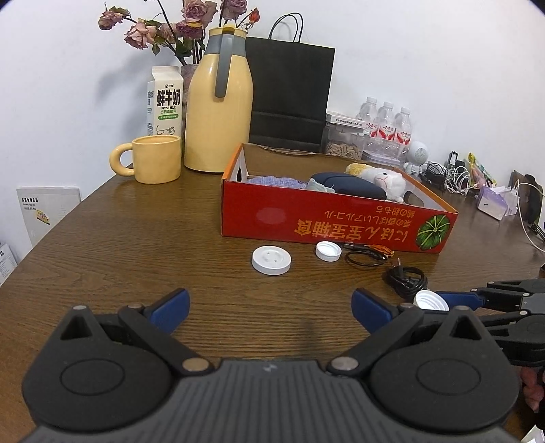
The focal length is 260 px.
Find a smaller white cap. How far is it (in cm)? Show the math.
Pixel: (328, 251)
Opposite edges: (315, 249), (341, 253)
Size in pixels = sqrt((341 - 315)^2 + (253 - 249)^2) = 26 px
True size: about 3.1 cm
Distance = focal length * true size / size in pixels = 260 * 3.1 / 26 = 31.0 cm
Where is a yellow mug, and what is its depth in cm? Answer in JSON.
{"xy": [156, 154], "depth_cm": 40.4}
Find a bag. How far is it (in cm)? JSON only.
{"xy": [290, 73], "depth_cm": 54.7}
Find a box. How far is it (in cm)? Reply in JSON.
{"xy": [254, 211], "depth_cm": 28.5}
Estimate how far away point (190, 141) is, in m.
0.487
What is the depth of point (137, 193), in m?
0.389
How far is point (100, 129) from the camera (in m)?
0.658
